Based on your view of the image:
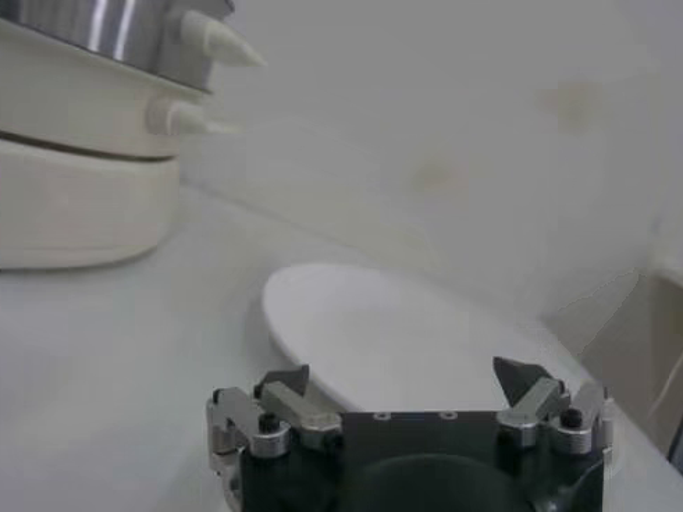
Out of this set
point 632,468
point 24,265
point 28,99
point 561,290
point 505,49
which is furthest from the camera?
point 561,290

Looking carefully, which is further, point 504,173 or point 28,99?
point 504,173

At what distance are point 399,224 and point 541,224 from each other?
0.224 meters

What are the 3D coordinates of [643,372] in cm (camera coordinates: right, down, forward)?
(52.4, 20.2, 74.3)

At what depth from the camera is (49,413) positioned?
0.719 feet

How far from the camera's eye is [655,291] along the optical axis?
71.1 centimetres

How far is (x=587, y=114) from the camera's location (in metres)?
0.652

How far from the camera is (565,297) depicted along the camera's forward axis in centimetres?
71.9

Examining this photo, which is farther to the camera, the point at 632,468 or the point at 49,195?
the point at 632,468

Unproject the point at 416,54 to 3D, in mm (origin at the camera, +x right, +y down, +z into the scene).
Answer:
(107, -284, 644)

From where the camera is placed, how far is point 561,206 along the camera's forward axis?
0.685 m

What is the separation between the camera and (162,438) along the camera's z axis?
0.226 m

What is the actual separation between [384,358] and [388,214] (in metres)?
0.351

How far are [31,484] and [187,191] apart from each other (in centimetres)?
52.2

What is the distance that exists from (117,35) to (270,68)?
39.0cm

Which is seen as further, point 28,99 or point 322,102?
point 322,102

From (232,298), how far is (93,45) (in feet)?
0.669

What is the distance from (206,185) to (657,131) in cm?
68.3

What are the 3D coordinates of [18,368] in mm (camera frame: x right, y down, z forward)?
(-160, 56, 241)

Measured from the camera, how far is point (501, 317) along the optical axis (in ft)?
2.169

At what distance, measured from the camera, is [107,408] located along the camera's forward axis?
23.4 centimetres

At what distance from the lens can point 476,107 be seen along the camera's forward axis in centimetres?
65.6

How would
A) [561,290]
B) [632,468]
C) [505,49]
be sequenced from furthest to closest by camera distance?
[561,290] → [505,49] → [632,468]
